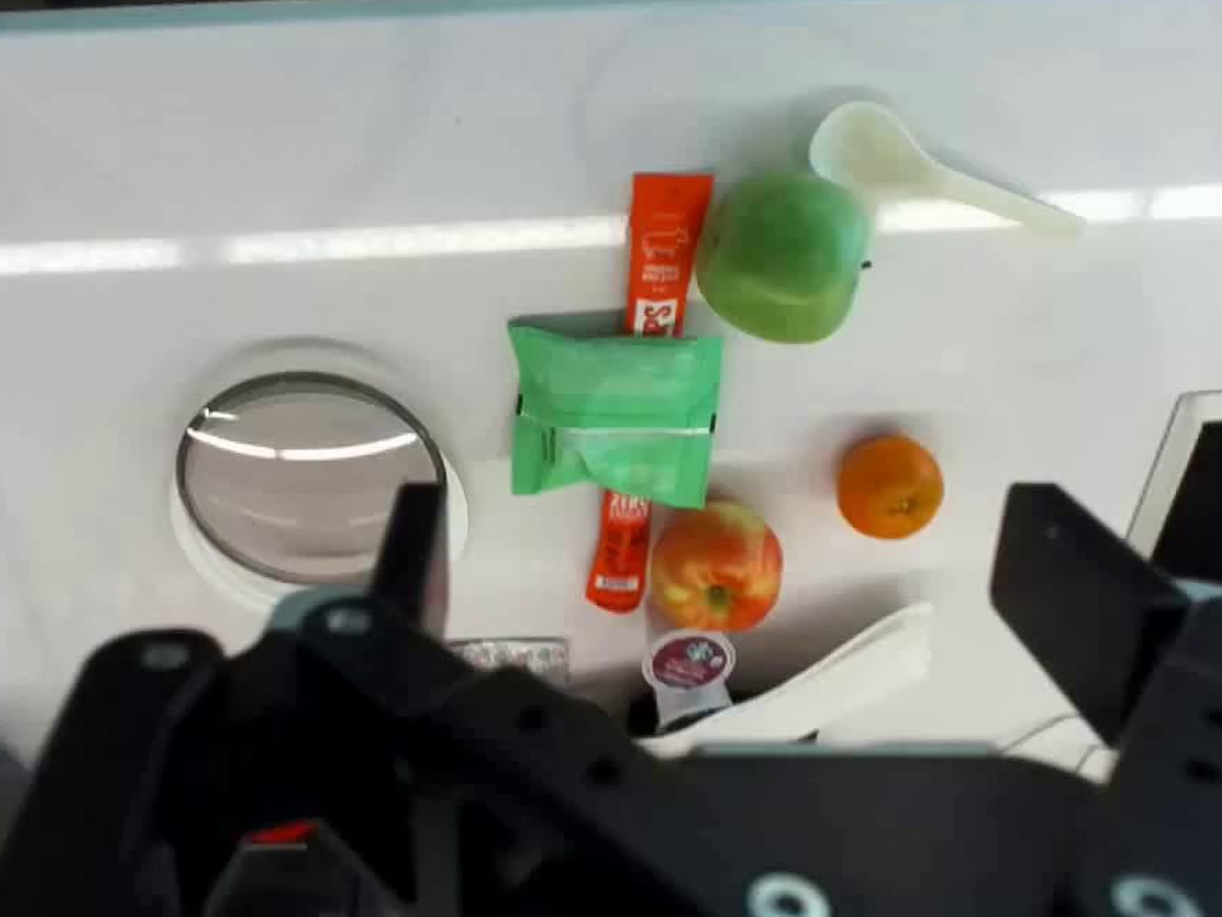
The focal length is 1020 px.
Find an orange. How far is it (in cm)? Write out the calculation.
Pixel: (888, 487)
Endpoints: (888, 425), (888, 539)
Apparent span = 539 - 425 = 114 px
Physical span ≈ 6.0 cm
Distance = focal length * physical span / apparent span = 1020 * 6.0 / 114 = 53.7 cm
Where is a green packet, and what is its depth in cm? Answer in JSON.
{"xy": [615, 409], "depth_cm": 50.2}
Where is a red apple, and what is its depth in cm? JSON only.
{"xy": [717, 564], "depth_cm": 53.9}
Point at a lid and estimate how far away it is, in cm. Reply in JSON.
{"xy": [309, 479], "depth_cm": 52.7}
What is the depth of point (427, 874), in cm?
9.9
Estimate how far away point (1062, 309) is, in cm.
50.1
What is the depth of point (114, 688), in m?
0.103
